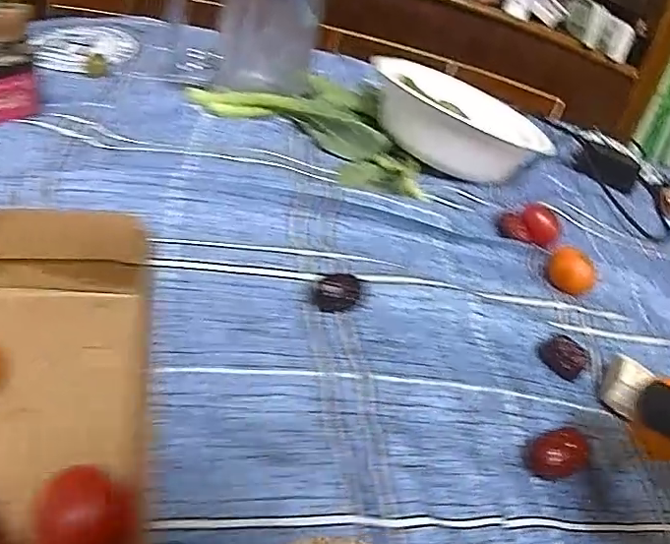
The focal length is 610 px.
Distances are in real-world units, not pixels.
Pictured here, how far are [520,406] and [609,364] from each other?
0.089 metres

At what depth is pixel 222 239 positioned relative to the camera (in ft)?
1.031

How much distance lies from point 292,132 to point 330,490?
311 millimetres

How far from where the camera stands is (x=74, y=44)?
0.526 metres

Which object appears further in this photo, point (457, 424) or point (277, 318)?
point (277, 318)

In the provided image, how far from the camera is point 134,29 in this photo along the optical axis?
59.0 cm

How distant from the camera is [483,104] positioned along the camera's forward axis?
0.512m

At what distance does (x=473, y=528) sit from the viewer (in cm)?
20.6

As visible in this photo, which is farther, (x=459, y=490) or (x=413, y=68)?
(x=413, y=68)

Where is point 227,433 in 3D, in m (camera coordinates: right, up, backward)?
(-0.040, -0.059, -0.215)

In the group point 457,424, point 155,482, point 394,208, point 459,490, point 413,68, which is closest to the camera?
point 155,482

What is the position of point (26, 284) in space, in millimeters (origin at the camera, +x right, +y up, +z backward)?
(-137, 1, -246)

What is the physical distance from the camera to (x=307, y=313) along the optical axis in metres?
0.285

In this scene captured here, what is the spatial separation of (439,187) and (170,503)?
315 mm

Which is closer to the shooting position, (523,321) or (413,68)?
(523,321)

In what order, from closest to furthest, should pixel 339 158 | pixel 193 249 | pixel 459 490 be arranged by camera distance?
pixel 459 490, pixel 193 249, pixel 339 158

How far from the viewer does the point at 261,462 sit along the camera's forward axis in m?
0.207

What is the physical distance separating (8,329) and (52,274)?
32mm

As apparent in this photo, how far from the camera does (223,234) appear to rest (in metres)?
0.317

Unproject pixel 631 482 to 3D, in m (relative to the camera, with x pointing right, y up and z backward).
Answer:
(0.142, -0.092, -0.249)

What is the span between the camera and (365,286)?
0.309 metres

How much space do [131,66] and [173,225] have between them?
0.278 metres

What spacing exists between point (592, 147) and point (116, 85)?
452 mm
